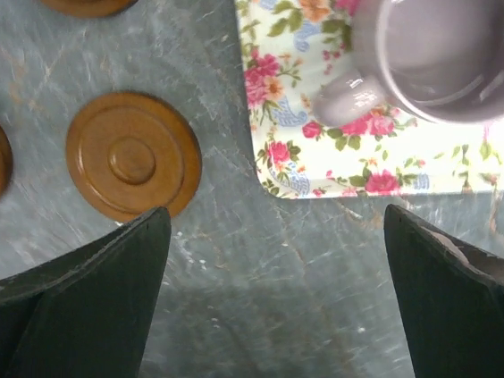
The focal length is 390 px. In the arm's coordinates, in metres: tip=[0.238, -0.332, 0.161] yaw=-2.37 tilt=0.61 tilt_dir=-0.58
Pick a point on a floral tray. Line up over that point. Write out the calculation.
Floral tray: at (391, 155)
Spot straight below the gripper: (306, 135)
Gap right in the picture ≈ 0.063 m
Gap up in the picture ≈ -0.014 m
Picture right, in the arm's axes = (cos(yaw), sin(yaw)) = (cos(-2.37), sin(-2.37)) = (-0.717, -0.697)
Picture up, in the arm's axes = (-sin(yaw), cos(yaw)) = (0.697, -0.717)
Move = gap right × picture right + gap up × picture up = 0.063 × (-0.717, -0.697) + (-0.014) × (0.697, -0.717) = (-0.055, -0.034) m
Goal = tip + move = (0.238, -0.332) + (-0.055, -0.034) = (0.183, -0.366) m
Distance to move = √((-0.055)² + (-0.034)²) = 0.065 m
Already lined up (within 0.02 m)? 0.065 ≥ 0.02, so no
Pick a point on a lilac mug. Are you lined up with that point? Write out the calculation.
Lilac mug: at (467, 16)
Spot straight below the gripper: (306, 135)
Gap right in the picture ≈ 0.104 m
Gap up in the picture ≈ 0.083 m
Picture right, in the arm's axes = (cos(yaw), sin(yaw)) = (cos(-2.37), sin(-2.37)) = (-0.717, -0.697)
Picture up, in the arm's axes = (-sin(yaw), cos(yaw)) = (0.697, -0.717)
Move = gap right × picture right + gap up × picture up = 0.104 × (-0.717, -0.697) + 0.083 × (0.697, -0.717) = (-0.017, -0.132) m
Goal = tip + move = (0.238, -0.332) + (-0.017, -0.132) = (0.221, -0.464) m
Distance to move = √((-0.017)² + (-0.132)²) = 0.133 m
Lined up (within 0.02 m)? 0.133 ≥ 0.02, so no
